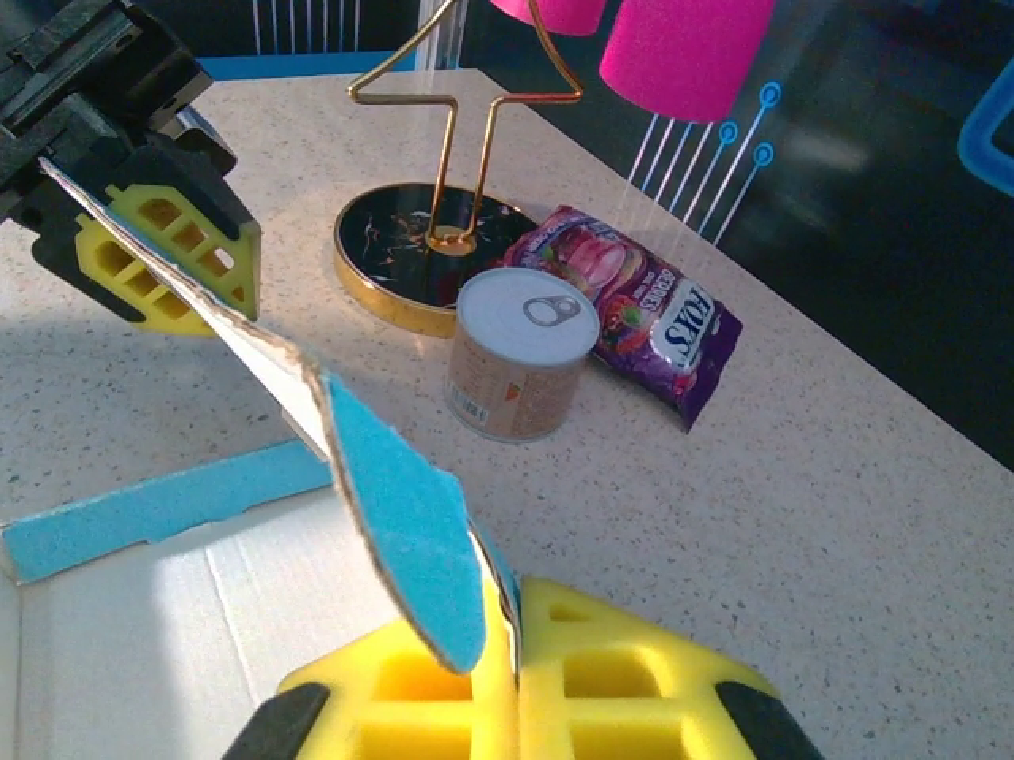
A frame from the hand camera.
Is the small beige can near (526, 336) narrow enough to fit between fingers with a 5 cm opening? -> no
In this wrist photo, which way must the purple snack packet near (667, 336) be shifted sideways to sit at the horizontal centre? -> left
